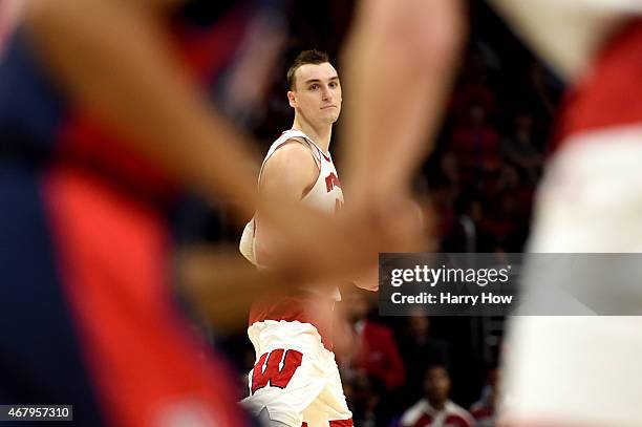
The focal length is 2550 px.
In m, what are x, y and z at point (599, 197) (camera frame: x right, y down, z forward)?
(0.36, -0.02, 3.33)

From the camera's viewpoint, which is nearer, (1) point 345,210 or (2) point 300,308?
(1) point 345,210

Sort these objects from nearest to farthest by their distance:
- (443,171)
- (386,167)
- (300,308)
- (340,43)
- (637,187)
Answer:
(386,167), (637,187), (300,308), (340,43), (443,171)

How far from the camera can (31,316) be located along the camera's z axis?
10.1 feet

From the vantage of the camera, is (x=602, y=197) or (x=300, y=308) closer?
(x=602, y=197)

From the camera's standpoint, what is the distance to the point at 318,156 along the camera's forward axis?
8.87 meters

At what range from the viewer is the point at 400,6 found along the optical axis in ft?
9.43

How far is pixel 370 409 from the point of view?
512 inches

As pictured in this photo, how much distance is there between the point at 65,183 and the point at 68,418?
0.97 ft

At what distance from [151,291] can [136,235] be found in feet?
0.31

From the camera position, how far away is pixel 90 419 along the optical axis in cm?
306

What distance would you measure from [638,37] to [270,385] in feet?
18.3

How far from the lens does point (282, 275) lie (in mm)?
2908

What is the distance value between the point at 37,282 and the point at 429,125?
51 cm

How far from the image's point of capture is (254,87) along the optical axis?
377 cm

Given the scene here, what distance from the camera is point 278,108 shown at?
36.1 feet

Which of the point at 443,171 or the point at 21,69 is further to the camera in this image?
the point at 443,171

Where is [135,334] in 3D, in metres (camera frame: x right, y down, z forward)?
(-0.22, 0.15, 3.08)

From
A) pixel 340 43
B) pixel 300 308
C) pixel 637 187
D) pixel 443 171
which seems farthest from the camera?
pixel 443 171

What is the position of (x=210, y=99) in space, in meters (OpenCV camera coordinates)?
(-0.15, -0.15, 3.42)

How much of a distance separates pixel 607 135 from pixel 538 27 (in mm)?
274

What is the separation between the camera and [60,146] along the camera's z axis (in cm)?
312

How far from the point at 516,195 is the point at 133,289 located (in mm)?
12580
